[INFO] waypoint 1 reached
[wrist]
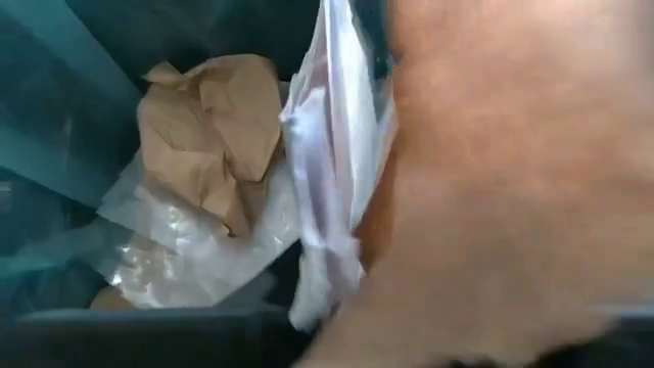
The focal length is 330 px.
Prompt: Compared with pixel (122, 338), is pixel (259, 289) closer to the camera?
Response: No.

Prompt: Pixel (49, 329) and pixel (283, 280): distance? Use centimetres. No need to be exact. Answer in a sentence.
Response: It comes to 4 centimetres.

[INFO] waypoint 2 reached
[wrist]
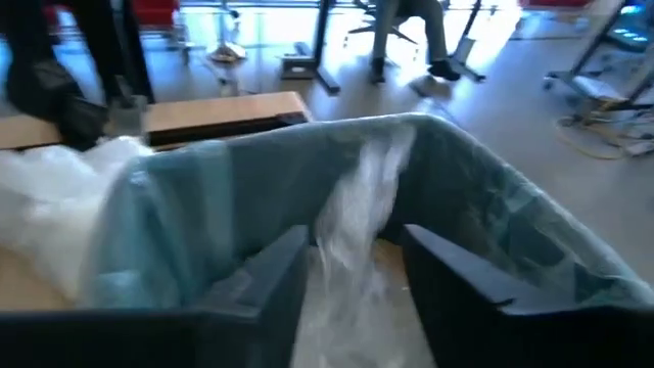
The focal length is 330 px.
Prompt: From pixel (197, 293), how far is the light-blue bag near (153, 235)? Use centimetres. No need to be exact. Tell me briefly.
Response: Best guess: 6 centimetres.

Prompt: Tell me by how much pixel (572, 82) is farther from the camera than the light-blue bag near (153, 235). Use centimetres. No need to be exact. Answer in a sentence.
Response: It's 243 centimetres farther away.

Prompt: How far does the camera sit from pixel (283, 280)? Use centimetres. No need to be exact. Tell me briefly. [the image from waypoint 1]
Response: Roughly 7 centimetres from the viewpoint.

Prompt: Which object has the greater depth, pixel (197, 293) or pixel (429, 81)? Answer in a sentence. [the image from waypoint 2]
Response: I'd go with pixel (429, 81).

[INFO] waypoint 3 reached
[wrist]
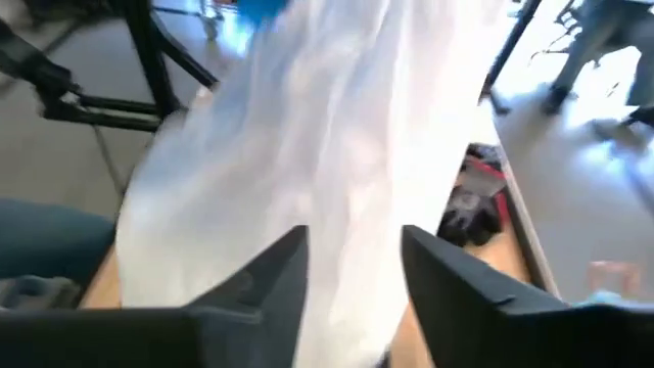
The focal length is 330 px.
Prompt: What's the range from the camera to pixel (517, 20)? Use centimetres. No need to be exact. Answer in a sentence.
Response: The camera is 224 centimetres from pixel (517, 20).

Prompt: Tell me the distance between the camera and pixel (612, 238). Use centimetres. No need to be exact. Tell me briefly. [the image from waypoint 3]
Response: 164 centimetres.

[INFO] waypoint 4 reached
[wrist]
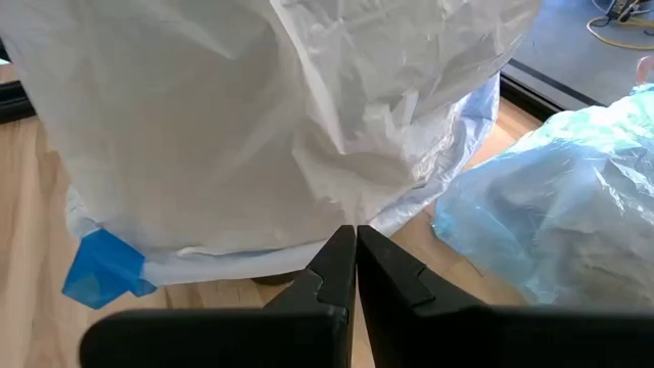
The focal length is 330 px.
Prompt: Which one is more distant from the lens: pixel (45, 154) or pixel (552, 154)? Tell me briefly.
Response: Pixel (45, 154), I'd say.

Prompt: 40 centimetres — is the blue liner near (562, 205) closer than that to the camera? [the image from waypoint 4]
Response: Yes.

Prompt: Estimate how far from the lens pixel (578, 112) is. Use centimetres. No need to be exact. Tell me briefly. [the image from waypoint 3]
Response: 233 centimetres.

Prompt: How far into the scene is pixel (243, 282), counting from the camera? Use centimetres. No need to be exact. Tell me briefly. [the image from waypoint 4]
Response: Roughly 28 centimetres.

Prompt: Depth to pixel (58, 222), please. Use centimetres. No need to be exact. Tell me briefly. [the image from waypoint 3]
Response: Approximately 65 centimetres.

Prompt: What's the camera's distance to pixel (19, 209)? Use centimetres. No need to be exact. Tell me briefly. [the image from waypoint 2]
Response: Depth: 37 centimetres.

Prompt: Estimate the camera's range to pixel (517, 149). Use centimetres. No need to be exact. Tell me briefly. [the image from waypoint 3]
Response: Close to 199 centimetres.

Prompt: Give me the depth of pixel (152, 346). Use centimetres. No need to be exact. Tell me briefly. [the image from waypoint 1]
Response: 3 centimetres, roughly.

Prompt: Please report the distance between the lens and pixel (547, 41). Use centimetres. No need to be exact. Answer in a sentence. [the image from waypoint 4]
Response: Pixel (547, 41) sits about 215 centimetres away.

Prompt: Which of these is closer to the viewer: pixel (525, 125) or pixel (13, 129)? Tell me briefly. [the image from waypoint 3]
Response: Closer: pixel (13, 129)

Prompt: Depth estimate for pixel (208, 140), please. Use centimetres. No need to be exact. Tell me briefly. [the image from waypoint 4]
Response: Looks like 14 centimetres.

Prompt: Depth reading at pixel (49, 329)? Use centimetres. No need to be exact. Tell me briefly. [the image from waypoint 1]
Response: Looks like 3 centimetres.

